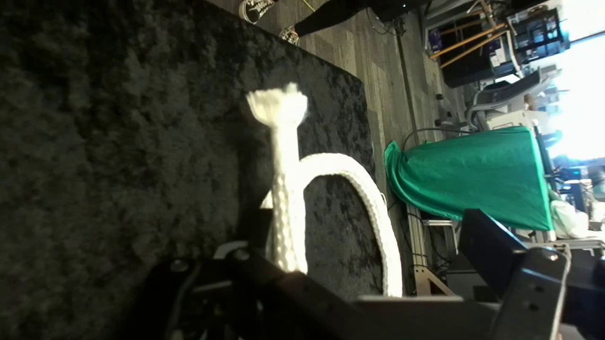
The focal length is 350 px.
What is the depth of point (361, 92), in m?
0.276
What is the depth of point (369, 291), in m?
0.240
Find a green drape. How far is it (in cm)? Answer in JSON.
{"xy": [473, 174], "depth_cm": 169.1}
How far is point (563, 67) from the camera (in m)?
3.406
